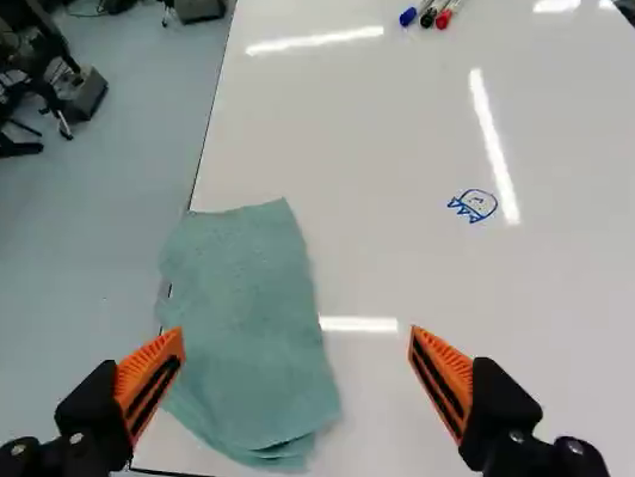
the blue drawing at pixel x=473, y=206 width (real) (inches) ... 1.4
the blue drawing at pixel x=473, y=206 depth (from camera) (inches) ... 11.6
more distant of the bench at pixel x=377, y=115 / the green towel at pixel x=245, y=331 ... bench
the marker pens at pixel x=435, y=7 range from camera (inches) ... 16.8
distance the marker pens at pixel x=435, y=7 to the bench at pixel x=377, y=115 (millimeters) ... 230
